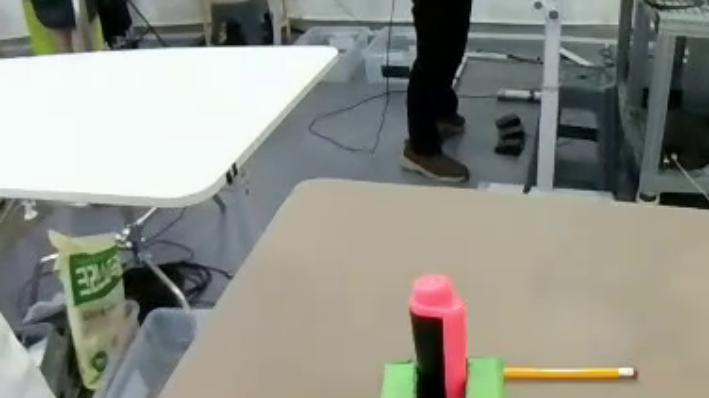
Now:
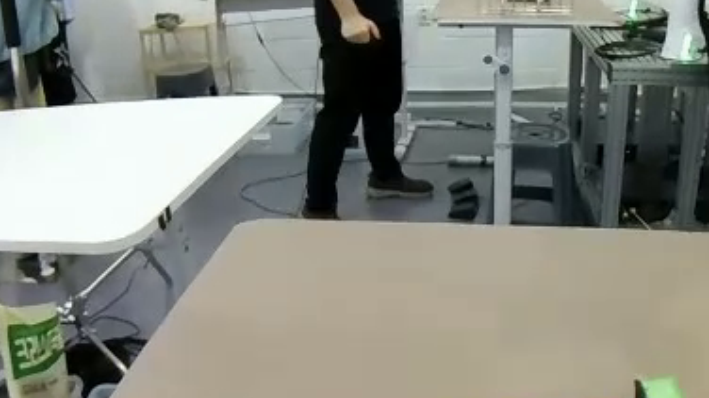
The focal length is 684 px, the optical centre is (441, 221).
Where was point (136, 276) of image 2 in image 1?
hidden
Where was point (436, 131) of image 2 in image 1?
[486, 63]
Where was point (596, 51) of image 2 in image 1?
[646, 0]
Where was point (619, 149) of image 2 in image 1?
[663, 101]
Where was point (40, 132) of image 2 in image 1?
[105, 78]
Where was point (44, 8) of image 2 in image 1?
out of view
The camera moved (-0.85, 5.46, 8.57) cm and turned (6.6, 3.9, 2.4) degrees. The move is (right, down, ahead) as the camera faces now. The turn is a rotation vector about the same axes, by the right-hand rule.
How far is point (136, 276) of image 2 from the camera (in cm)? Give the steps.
In image 1: hidden, so can't triangulate
Estimated depth ≈ 248.8 cm
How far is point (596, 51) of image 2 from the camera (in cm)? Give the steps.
In image 1: (646, 0)
Lens distortion: too large to triangulate
Estimated depth ≈ 232.7 cm
